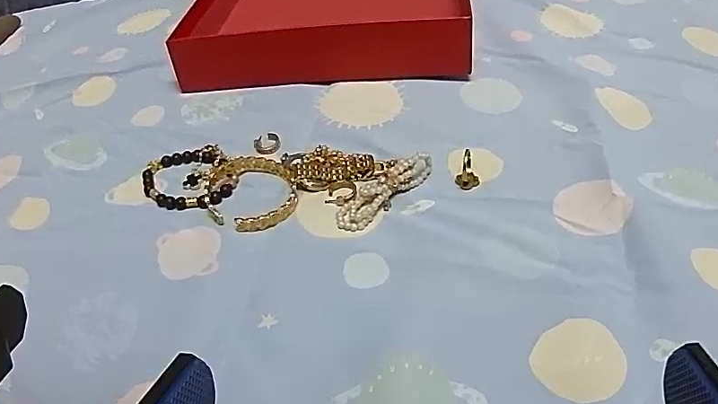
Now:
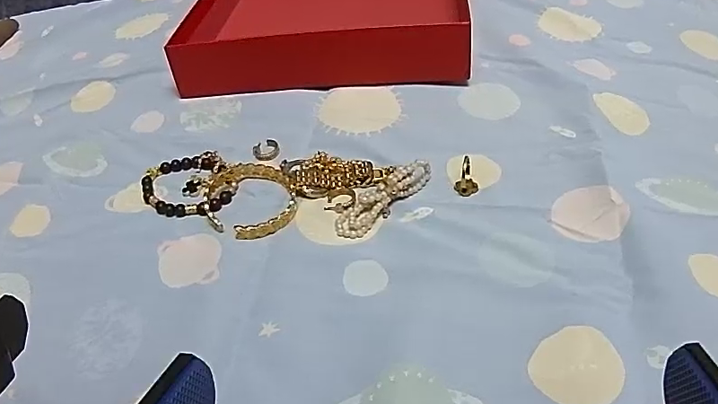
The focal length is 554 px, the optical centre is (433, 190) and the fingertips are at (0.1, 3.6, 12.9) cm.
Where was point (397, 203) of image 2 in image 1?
[398, 196]
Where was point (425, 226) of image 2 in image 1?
[427, 219]
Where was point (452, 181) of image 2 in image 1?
[453, 175]
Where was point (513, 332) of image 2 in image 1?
[515, 324]
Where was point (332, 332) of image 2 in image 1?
[331, 323]
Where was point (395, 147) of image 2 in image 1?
[396, 141]
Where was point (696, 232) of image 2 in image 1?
[698, 226]
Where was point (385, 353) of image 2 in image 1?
[385, 344]
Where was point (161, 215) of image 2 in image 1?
[161, 207]
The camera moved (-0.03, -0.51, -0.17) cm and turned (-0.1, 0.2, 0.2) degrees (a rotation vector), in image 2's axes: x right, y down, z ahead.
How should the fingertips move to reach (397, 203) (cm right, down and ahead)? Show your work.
In image 1: (398, 196)
Lens distortion: small
Corrected for the turn = (398, 196) rotated by (0.1, -0.2, -0.2) degrees = (396, 195)
Disparity in y = 195 - 203 = -8 px, too small to triangulate
Depth: about 33.6 cm
Right of the camera = (x - centre x) * depth / focal length = (397 - 433) * 33.6 / 554 = -2.2 cm
Down from the camera = (y - centre y) * depth / focal length = (203 - 190) * 33.6 / 554 = 0.8 cm
From the fingertips = (right, down, depth) - fingertips = (-2.2, 0.8, 33.6) - (0.1, 3.6, 12.9) = (-2.3, -2.8, 20.7) cm
Would the fingertips close on that exact spot? no
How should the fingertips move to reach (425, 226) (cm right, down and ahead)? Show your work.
In image 1: (427, 219)
Lens distortion: small
Corrected for the turn = (427, 219) rotated by (0.1, -0.2, -0.2) degrees = (425, 218)
Disparity in y = 218 - 226 = -8 px, too small to triangulate
Depth: about 32.2 cm
Right of the camera = (x - centre x) * depth / focal length = (425 - 433) * 32.2 / 554 = -0.5 cm
Down from the camera = (y - centre y) * depth / focal length = (226 - 190) * 32.2 / 554 = 2.1 cm
From the fingertips = (right, down, depth) - fingertips = (-0.5, 2.1, 32.2) - (0.1, 3.6, 12.9) = (-0.6, -1.5, 19.3) cm
Would the fingertips close on that exact spot? no
